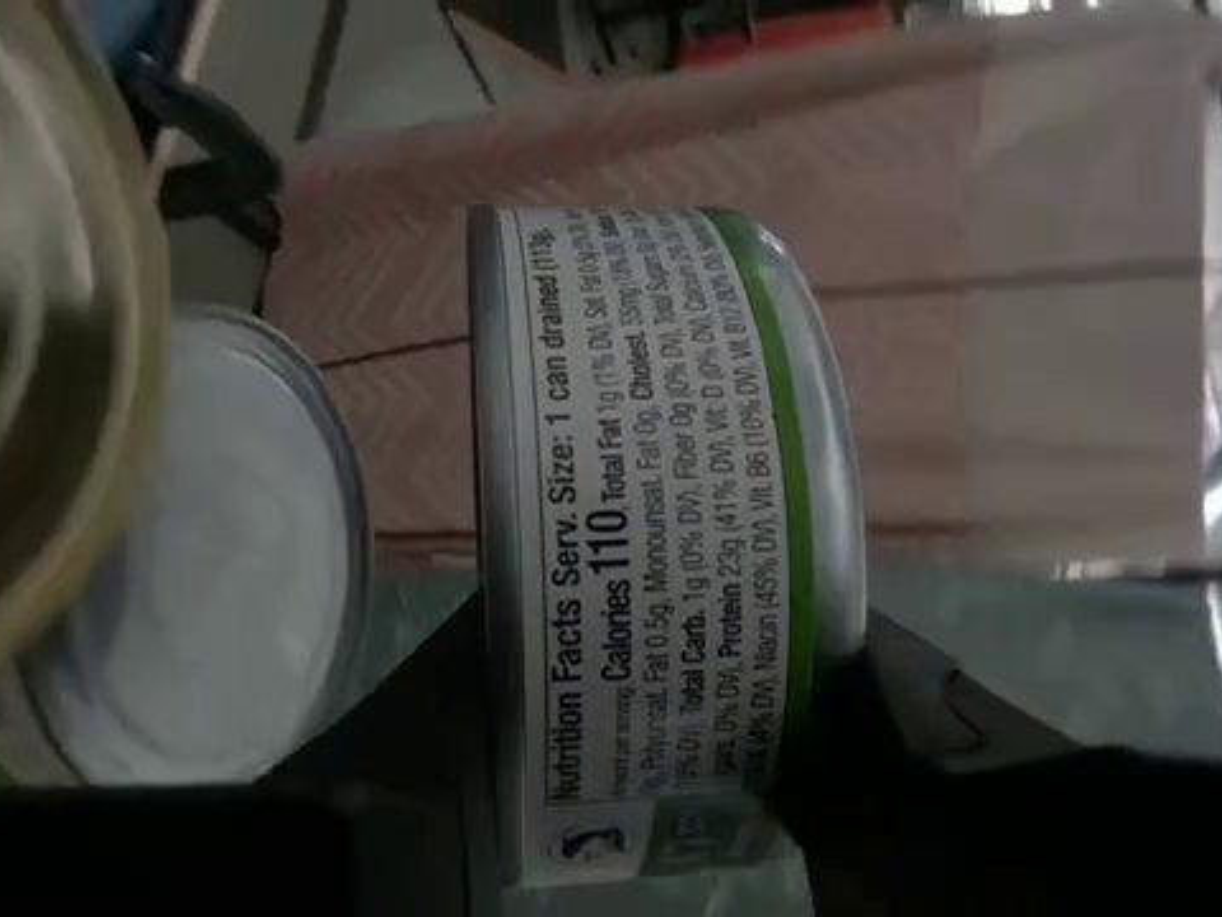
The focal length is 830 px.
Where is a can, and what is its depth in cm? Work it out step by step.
Pixel: (655, 533)
Edges: (482, 549), (861, 526)
Apparent size = √((861 - 482)² + (549 - 526)²) = 380 px
Physical size ≈ 3.6 cm
Distance = focal length · physical size / apparent size = 830 · 3.6 / 380 = 7.9 cm
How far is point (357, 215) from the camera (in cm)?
167.0
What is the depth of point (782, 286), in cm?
8.6
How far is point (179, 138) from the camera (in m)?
0.446
